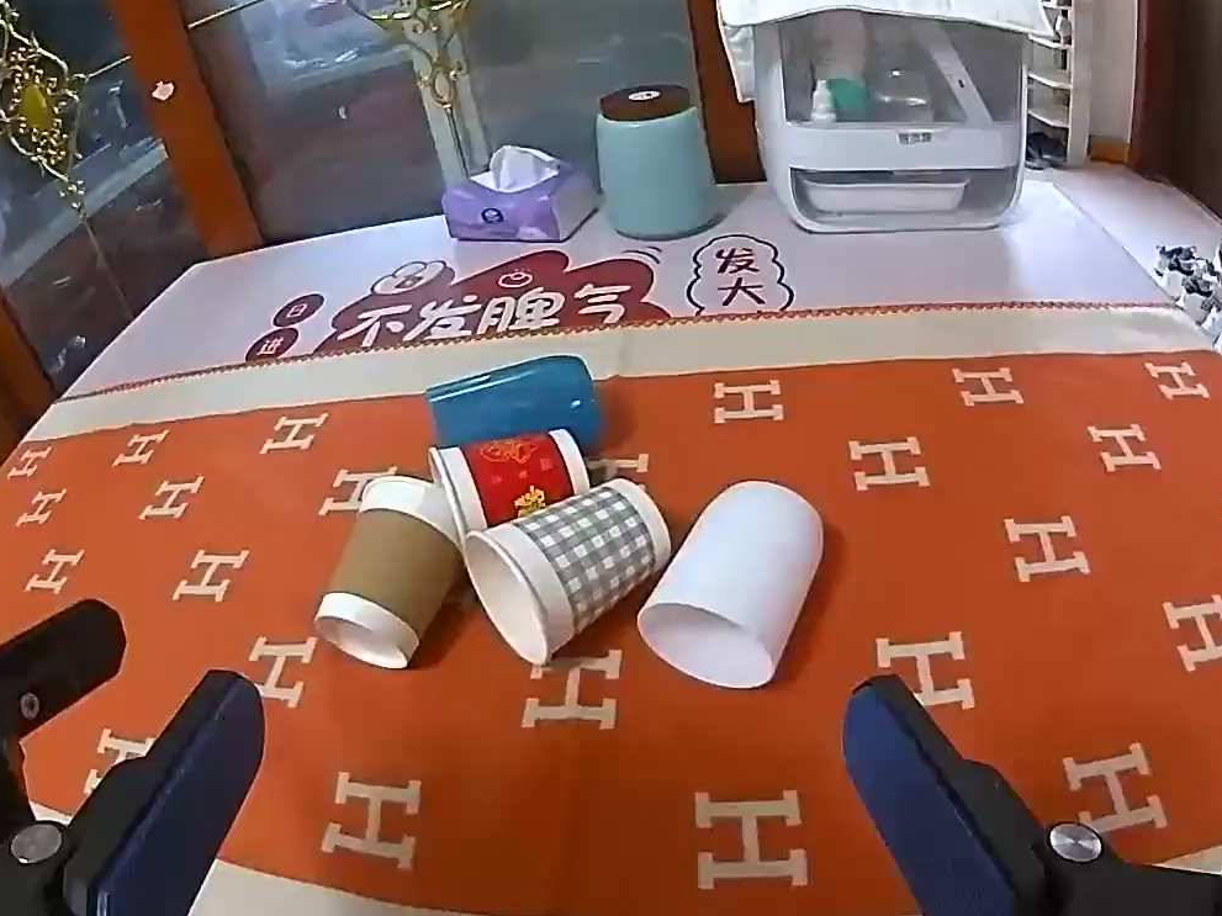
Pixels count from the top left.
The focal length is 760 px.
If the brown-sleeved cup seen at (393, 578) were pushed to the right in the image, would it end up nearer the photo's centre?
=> yes
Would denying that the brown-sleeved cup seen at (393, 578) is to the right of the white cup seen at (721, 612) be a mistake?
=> no
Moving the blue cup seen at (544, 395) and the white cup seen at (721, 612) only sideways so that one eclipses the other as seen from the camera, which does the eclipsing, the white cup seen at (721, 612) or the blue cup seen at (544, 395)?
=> the white cup
